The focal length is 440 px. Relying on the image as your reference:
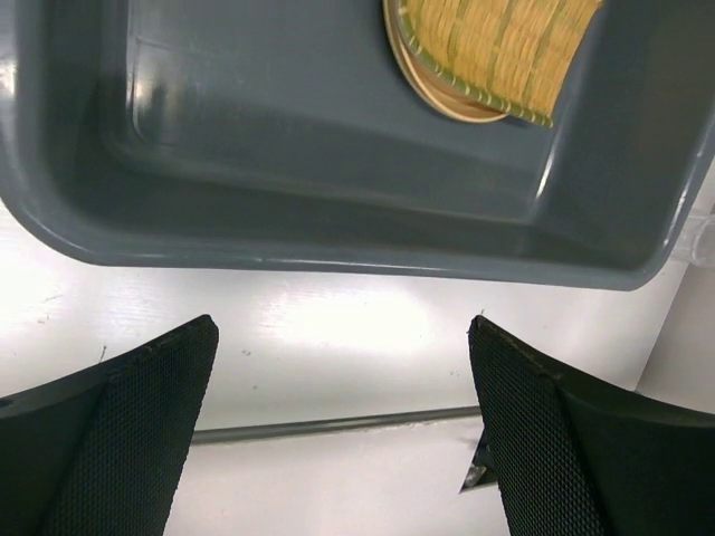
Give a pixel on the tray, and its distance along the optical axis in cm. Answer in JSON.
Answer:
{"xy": [279, 101], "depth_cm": 35.0}

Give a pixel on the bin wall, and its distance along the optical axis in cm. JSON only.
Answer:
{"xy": [336, 235], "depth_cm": 28.1}

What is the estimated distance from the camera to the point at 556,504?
83 millimetres

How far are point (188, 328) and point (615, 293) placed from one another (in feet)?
2.219

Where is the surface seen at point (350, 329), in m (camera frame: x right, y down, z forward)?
(-0.008, 0.060, 0.456)

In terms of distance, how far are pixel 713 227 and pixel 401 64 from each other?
1.773ft

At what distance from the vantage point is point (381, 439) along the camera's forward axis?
1.711 feet

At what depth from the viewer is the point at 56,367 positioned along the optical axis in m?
0.343

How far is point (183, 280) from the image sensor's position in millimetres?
364

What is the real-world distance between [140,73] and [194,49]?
42 millimetres

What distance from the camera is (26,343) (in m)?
0.328

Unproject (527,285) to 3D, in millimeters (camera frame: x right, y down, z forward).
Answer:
(216, 17, 557)

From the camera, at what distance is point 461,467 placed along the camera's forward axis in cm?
61.1

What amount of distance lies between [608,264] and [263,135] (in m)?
0.328

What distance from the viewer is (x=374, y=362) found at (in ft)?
1.593

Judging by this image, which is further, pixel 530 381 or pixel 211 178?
pixel 211 178

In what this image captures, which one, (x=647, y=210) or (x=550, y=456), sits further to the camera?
(x=647, y=210)

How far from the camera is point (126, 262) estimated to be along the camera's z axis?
0.208 m

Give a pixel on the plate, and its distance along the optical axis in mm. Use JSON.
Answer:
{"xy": [447, 101], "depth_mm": 373}
